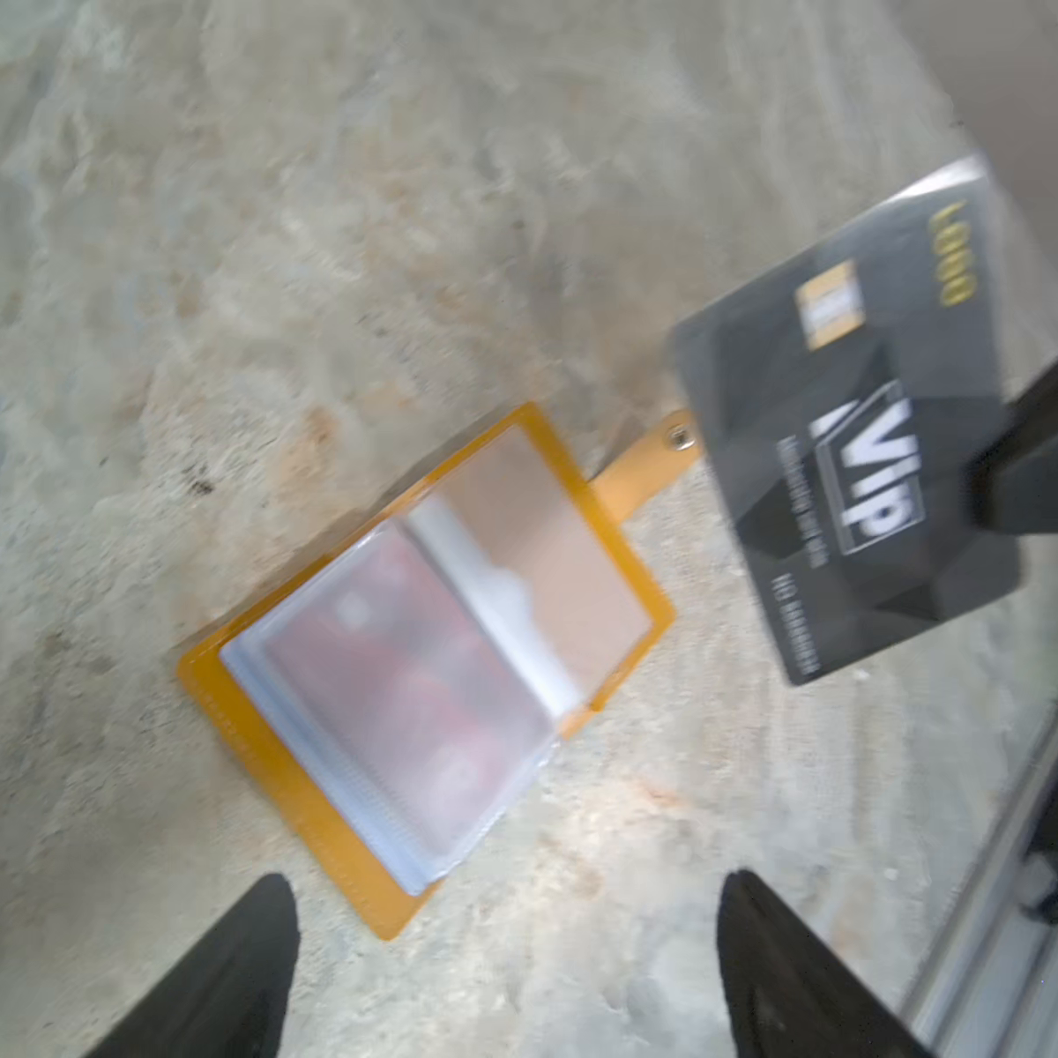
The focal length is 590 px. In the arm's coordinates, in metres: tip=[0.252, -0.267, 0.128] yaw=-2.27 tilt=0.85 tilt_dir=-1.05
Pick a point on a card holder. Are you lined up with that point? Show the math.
Card holder: at (612, 567)
Where the gripper would land if lowered straight down: (375, 840)
Offset right in the image ≈ 0.090 m
Offset up in the image ≈ 0.092 m
Image right, in the arm's axes = (cos(yaw), sin(yaw)) = (cos(-2.27), sin(-2.27)) = (-0.644, -0.765)
Image up, in the arm's axes = (-sin(yaw), cos(yaw)) = (0.765, -0.644)
Move = offset right × image right + offset up × image up = 0.090 × (-0.644, -0.765) + 0.092 × (0.765, -0.644) = (0.012, -0.128) m
Target = tip + move = (0.252, -0.267) + (0.012, -0.128) = (0.264, -0.395) m
Length of the move = √(0.012² + (-0.128)²) = 0.129 m
Lined up (within 0.02 m)? 0.129 ≥ 0.02, so no
